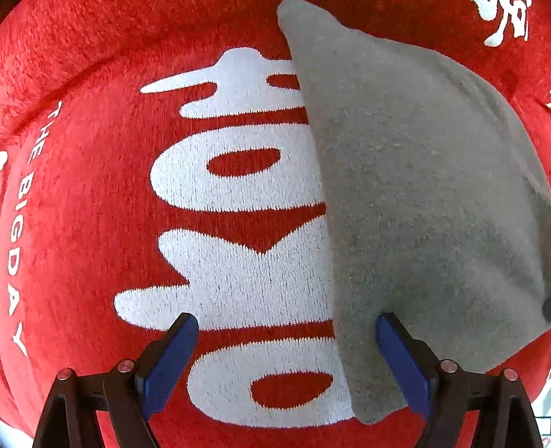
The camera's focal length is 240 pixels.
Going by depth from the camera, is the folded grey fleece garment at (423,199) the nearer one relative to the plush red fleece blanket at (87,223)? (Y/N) Y
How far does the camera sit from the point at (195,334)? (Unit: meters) About 0.107 m.
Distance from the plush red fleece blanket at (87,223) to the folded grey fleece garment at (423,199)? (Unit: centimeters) roughly 22.0 cm
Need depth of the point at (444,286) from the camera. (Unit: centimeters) Somewhere near 10.3 cm.
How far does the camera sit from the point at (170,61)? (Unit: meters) Close to 0.191 m.
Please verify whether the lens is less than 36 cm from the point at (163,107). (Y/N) Y
